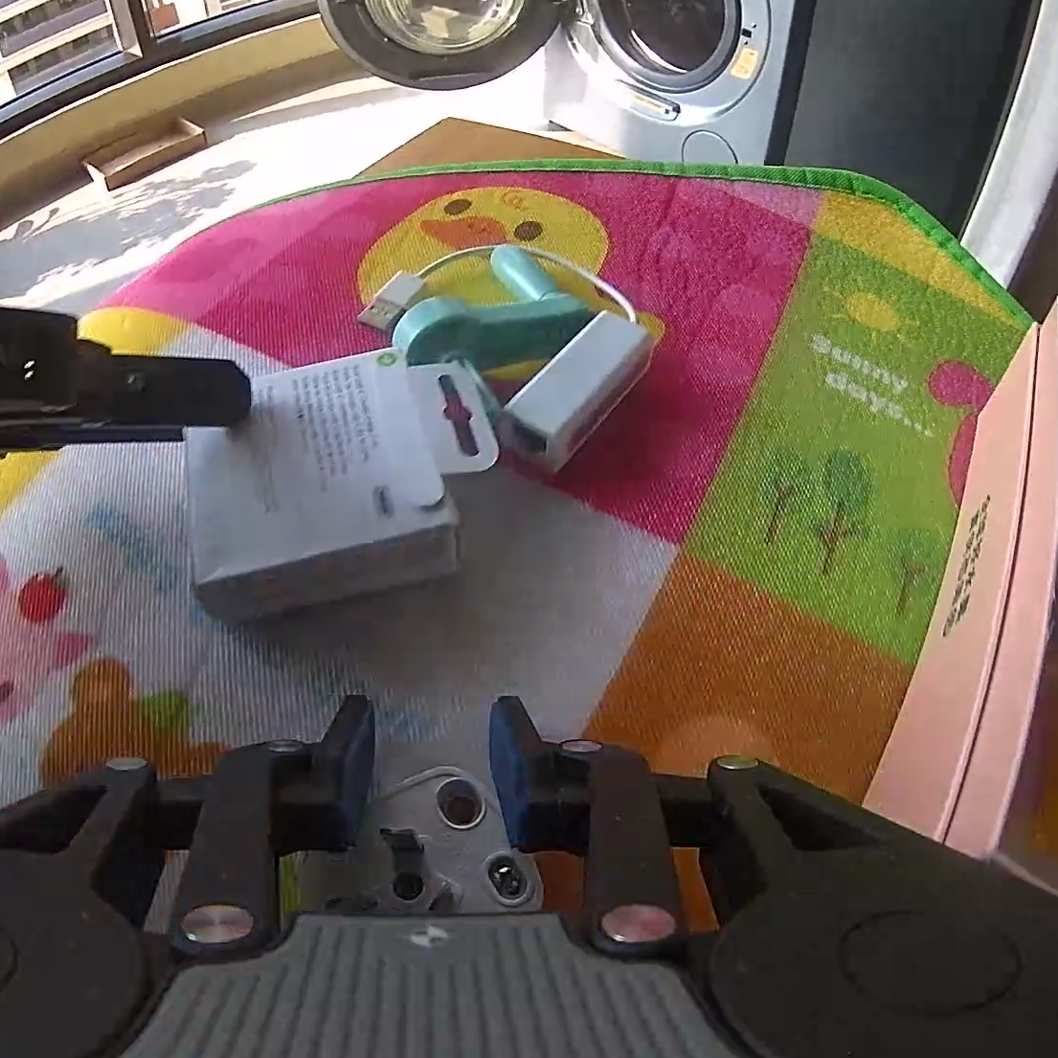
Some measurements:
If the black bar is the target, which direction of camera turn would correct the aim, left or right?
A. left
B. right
A.
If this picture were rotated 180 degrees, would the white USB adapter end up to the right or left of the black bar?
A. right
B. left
B.
